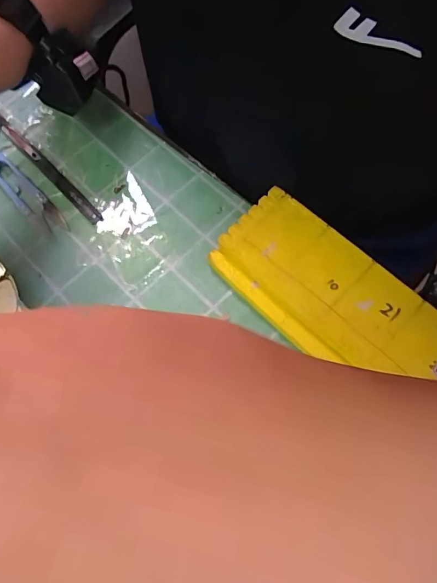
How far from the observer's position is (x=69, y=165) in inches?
13.92

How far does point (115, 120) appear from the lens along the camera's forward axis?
0.366 meters

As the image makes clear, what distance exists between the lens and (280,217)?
30.3cm

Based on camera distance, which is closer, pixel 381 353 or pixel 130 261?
pixel 381 353

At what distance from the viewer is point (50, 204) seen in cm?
33.7

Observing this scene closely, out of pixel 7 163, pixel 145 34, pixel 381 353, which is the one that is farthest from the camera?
pixel 7 163

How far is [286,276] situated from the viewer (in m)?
0.288

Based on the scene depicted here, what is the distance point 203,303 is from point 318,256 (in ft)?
0.306

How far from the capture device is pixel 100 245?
326mm

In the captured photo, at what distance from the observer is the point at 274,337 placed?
29.9 centimetres

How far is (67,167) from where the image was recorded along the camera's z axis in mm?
351

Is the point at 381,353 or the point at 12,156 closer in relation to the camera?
the point at 381,353

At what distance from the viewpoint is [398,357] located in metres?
0.266

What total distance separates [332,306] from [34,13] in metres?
0.296

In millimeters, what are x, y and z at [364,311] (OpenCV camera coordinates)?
(101, 14, 278)

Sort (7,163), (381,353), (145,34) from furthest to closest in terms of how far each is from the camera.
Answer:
(7,163), (145,34), (381,353)

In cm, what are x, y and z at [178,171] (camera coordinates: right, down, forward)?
(-3.5, -10.7, 34.9)

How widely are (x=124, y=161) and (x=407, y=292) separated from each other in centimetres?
25.7

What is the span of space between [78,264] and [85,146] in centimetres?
12.0

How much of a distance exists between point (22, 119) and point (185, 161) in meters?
0.166

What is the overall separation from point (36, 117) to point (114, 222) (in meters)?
0.144

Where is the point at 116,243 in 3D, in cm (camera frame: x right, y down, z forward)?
(-8.4, -4.0, 32.6)

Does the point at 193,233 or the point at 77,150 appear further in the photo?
the point at 77,150
